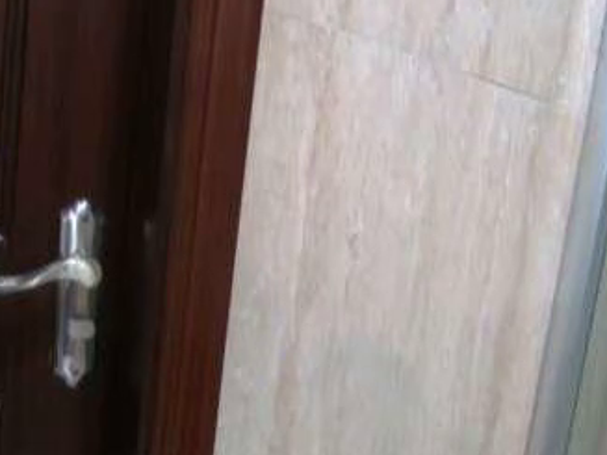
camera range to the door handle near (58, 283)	0.562 m
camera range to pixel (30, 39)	0.540 m
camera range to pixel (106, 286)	0.586 m
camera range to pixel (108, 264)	0.586 m
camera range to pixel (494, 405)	0.753 m
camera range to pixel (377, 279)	0.649 m
